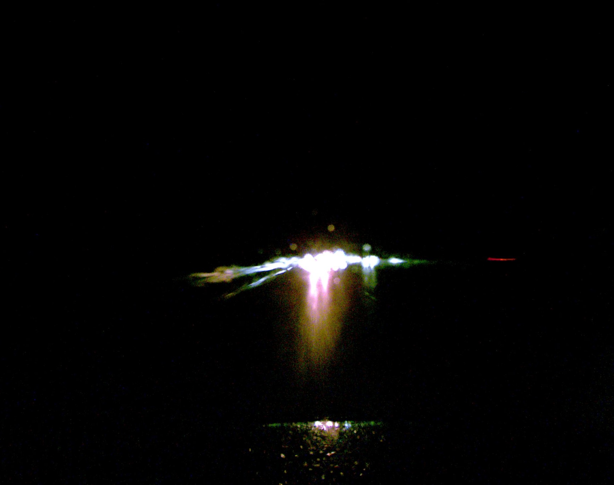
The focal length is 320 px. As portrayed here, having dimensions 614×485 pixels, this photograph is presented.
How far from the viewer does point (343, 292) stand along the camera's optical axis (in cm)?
1422

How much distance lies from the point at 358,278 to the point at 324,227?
19361 millimetres

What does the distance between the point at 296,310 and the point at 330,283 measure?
9.67 m

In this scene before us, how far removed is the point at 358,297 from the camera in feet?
41.0

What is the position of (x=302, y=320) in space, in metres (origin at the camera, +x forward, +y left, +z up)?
(8.36, 0.11, -2.09)

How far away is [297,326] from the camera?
7.67 m

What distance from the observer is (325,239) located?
3.17 m

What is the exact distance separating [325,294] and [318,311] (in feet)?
13.5

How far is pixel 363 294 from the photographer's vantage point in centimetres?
1332

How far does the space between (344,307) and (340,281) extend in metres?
10.3

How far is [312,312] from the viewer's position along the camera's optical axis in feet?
30.6

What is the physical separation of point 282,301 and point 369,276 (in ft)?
42.1

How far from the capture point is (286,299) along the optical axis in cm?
1257

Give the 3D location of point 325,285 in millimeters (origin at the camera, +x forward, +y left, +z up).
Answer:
(18134, -1046, -2480)

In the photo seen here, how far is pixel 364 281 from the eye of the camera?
20.0 meters

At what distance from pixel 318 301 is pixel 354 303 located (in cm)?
145

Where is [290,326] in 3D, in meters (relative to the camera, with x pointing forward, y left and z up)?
(7.64, 0.39, -2.05)

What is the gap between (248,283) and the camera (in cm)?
2071
